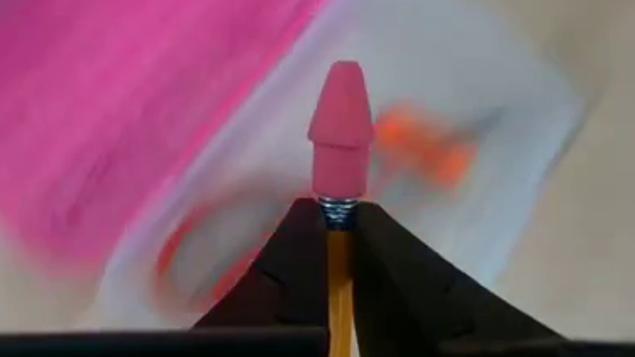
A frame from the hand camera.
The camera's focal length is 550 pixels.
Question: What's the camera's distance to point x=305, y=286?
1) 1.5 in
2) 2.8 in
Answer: 2)

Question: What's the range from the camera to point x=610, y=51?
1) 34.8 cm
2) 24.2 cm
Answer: 1)

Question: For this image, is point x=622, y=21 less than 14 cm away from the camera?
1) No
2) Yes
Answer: 1)

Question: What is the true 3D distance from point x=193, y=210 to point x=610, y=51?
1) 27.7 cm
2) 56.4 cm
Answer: 1)

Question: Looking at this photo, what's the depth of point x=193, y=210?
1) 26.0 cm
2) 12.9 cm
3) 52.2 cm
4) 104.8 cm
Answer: 1)

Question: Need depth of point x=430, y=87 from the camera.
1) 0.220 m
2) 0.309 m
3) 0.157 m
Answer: 2)

